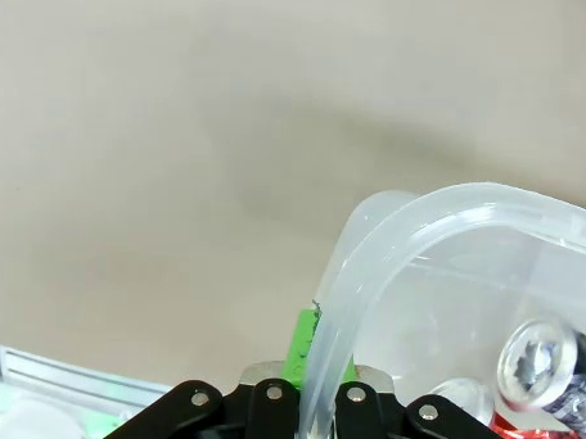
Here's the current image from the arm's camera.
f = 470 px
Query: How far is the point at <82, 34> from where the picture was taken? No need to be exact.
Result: 12 inches.
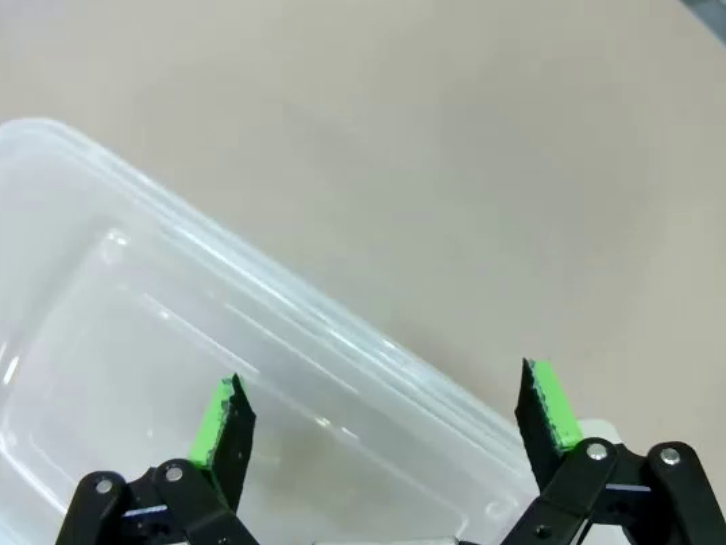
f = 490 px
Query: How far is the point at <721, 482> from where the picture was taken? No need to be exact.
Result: 10 inches.
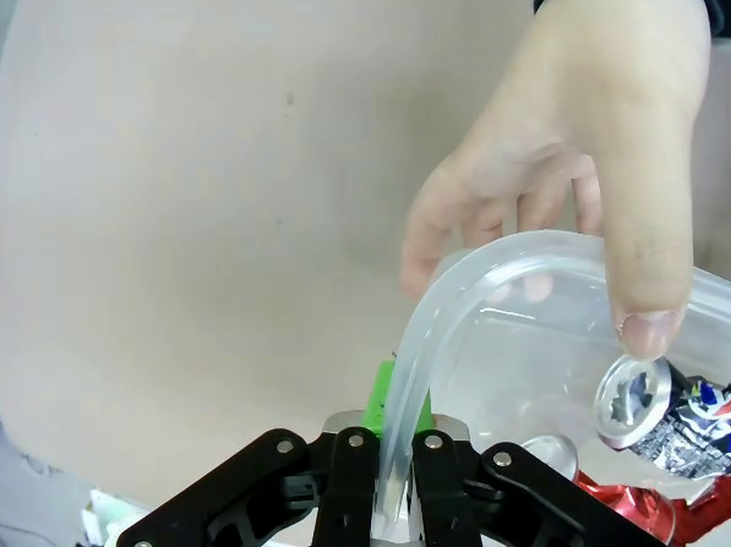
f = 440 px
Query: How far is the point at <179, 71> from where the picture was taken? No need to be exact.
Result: 12 inches.
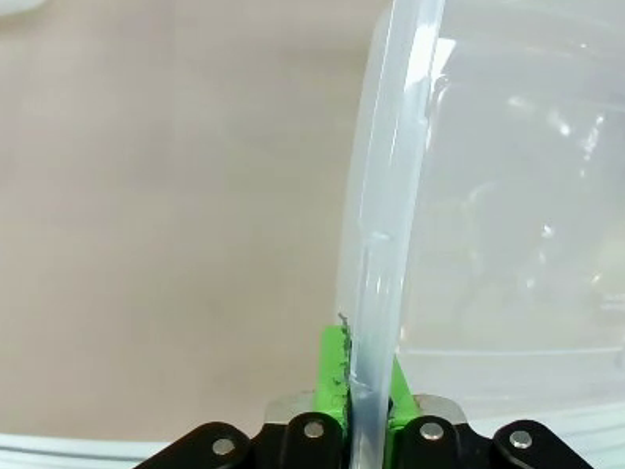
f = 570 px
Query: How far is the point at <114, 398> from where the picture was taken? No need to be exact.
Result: 14 inches.
